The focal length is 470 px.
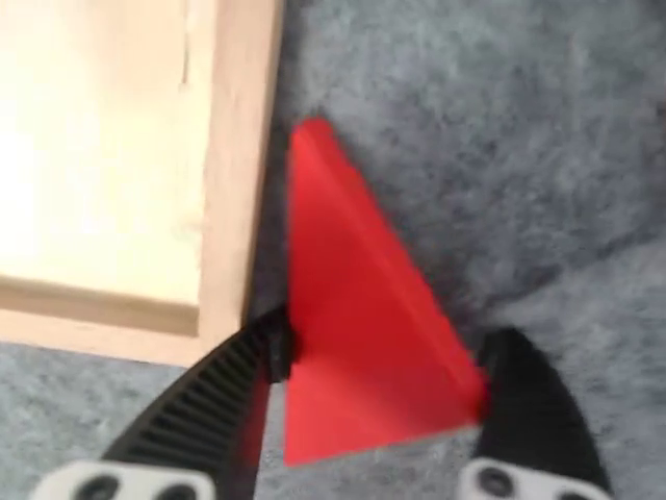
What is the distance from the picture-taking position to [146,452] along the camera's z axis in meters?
0.080

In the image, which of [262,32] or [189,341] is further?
[189,341]

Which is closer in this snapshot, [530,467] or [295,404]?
[530,467]

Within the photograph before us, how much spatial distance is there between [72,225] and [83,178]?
0.45 inches

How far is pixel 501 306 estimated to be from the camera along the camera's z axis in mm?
111

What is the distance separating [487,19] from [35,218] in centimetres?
10.1

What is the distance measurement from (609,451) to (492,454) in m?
0.074

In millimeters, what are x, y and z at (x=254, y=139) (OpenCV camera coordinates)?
(-14, -20, 89)

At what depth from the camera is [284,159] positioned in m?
0.100

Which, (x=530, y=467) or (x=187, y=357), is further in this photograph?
(x=187, y=357)

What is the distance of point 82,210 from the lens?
103 mm

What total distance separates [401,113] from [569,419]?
0.213ft

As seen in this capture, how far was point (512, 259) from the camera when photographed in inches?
4.15

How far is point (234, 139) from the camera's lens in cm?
8.9

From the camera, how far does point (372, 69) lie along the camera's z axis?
91 millimetres

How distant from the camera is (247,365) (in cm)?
10.1

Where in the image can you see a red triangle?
(355, 301)

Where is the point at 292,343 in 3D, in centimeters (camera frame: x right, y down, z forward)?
(-0.9, 2.4, 11.4)
